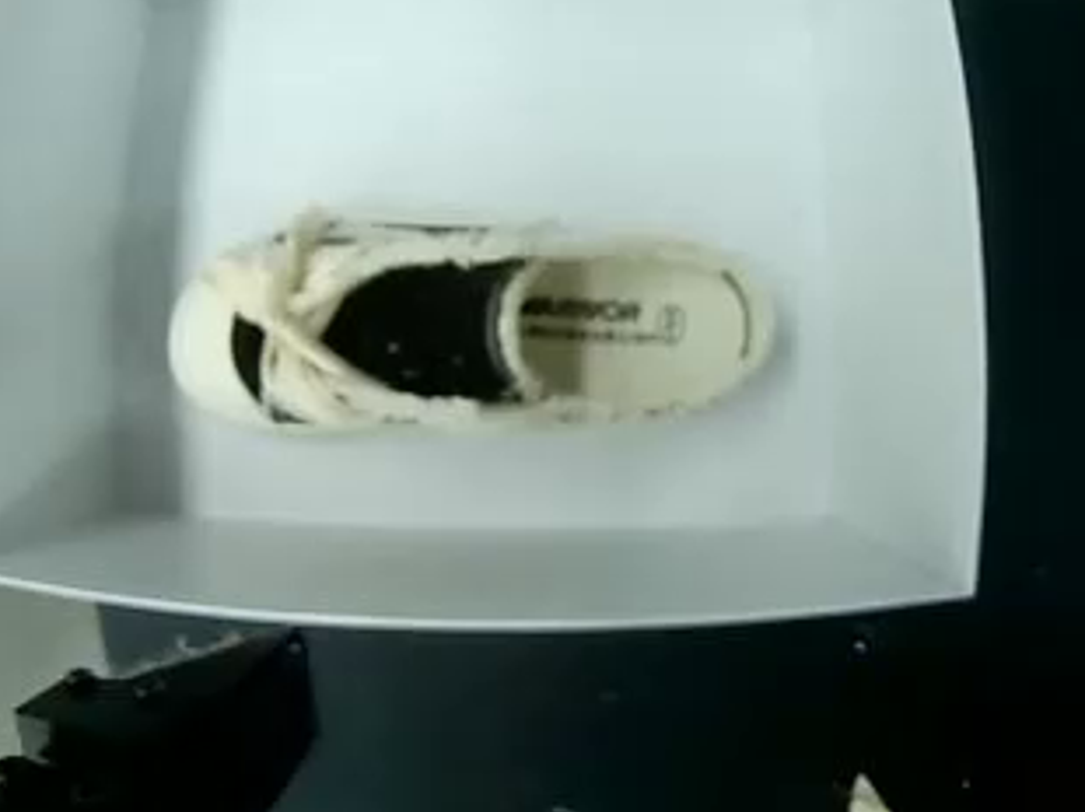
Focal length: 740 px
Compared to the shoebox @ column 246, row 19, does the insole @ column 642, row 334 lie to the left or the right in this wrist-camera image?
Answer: right
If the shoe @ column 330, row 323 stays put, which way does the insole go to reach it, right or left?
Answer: left
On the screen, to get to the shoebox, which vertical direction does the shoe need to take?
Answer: up
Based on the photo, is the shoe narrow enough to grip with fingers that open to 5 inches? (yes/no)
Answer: yes
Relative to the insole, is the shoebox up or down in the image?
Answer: up
